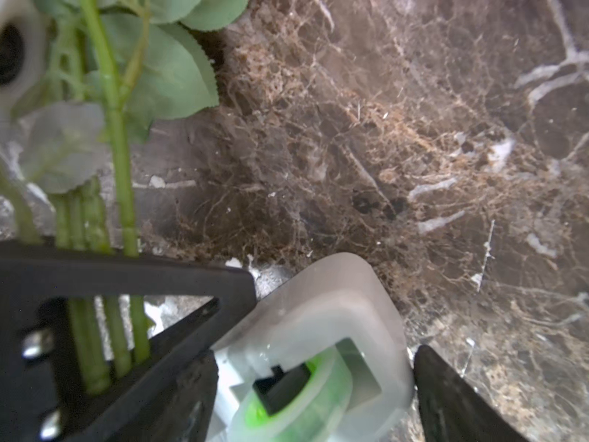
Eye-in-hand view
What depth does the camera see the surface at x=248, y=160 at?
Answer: 13.8 cm.
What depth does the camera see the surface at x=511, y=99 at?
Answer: 10.8 cm.
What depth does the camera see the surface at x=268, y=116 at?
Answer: 13.4 cm.
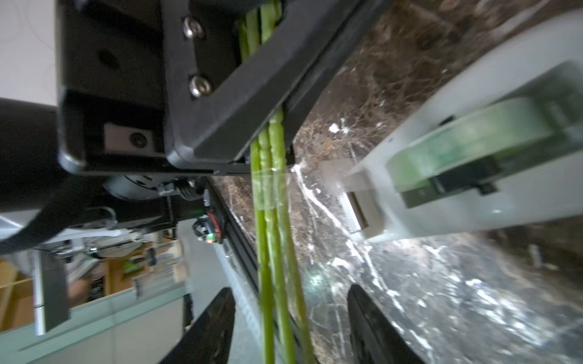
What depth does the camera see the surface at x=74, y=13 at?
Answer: 6.5 cm.
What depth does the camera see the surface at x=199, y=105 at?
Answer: 6.8 cm.
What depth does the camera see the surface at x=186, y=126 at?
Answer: 6.9 cm.
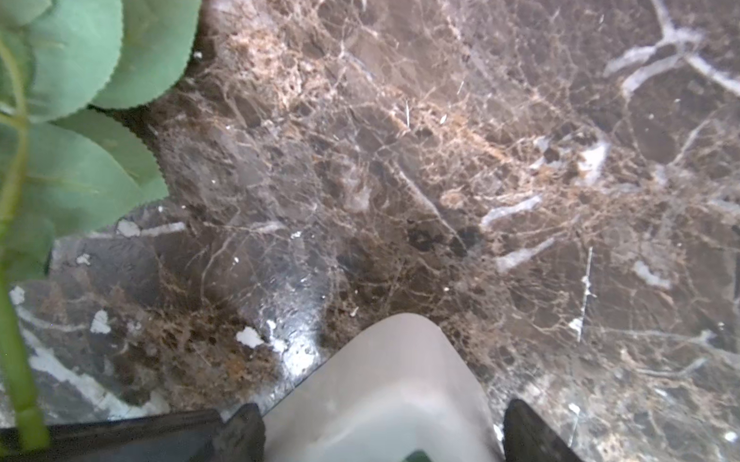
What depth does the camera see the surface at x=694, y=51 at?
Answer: 11.0 cm.
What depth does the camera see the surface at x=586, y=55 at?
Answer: 11.4 cm.
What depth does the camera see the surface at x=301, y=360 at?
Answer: 13.0 cm.
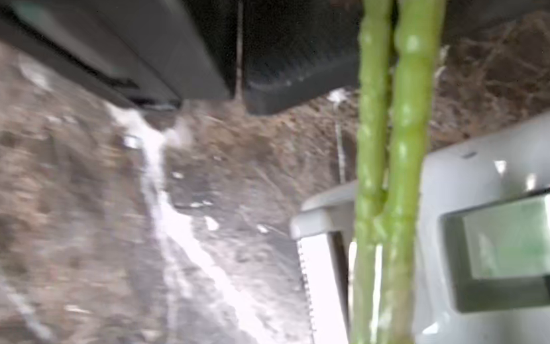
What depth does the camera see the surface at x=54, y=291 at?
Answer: 18.8 cm.
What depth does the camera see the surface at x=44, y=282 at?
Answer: 19.0 cm.
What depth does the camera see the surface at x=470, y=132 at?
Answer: 13.1 cm.
